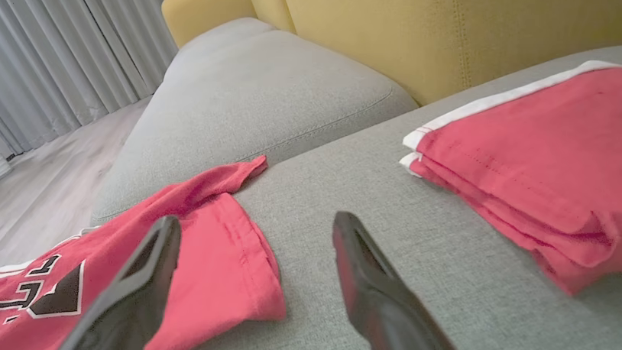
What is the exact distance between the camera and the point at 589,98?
237mm

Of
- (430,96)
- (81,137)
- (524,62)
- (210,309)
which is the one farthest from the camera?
(81,137)

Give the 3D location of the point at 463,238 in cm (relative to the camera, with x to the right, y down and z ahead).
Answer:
(8.2, 3.5, 21.9)

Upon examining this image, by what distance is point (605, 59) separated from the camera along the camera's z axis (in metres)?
0.397

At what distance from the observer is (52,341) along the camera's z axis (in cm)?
22.5

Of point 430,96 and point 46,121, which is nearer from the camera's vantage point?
point 430,96

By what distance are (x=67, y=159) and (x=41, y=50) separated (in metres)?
1.323

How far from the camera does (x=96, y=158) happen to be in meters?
2.149

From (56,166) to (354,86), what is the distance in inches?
97.50

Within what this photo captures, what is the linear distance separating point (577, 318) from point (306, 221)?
157 mm

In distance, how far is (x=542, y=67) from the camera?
44.1 centimetres

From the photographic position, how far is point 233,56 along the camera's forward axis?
3.778ft

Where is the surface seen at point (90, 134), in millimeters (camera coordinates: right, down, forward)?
(-1772, -331, 2840)

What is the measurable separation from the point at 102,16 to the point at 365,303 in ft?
12.271

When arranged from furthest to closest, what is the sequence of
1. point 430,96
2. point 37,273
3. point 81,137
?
point 81,137 → point 430,96 → point 37,273

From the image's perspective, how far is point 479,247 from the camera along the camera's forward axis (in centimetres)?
21.1

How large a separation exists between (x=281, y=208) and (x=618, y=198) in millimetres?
198

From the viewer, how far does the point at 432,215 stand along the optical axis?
9.53 inches

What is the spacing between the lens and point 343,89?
1.990ft

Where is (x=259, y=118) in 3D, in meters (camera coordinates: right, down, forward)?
(-0.082, -0.089, 0.596)

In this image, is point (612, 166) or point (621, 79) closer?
point (612, 166)

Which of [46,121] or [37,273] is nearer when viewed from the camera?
[37,273]

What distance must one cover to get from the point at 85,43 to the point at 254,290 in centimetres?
369.5
